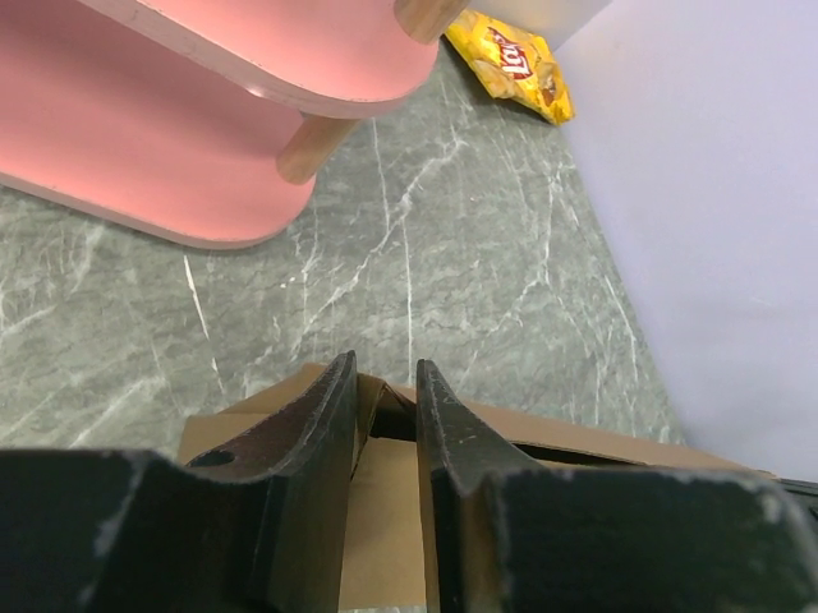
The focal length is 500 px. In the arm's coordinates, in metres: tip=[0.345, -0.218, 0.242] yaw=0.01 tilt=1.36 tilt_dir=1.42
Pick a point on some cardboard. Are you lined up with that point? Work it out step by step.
Cardboard: pixel (381, 575)
Spot straight below the gripper: (186, 456)
Offset right in the picture ~ 0.035 m
Offset up in the picture ~ -0.059 m
Picture right, in the arm's axes = (cos(yaw), sin(yaw)) = (cos(0.01), sin(0.01)) = (1.000, 0.010)
Picture up, in the arm's axes = (-sin(yaw), cos(yaw)) = (-0.010, 1.000)
Move = offset right * picture right + offset up * picture up = 0.035 * (1.000, 0.010) + (-0.059) * (-0.010, 1.000) = (0.036, -0.059) m
Goal = tip + move = (0.345, -0.218) + (0.036, -0.059) = (0.381, -0.277) m
Length of the move = sqrt(0.036**2 + (-0.059)**2) = 0.069 m
Lined up (within 0.02 m)? 0.069 >= 0.02, so no
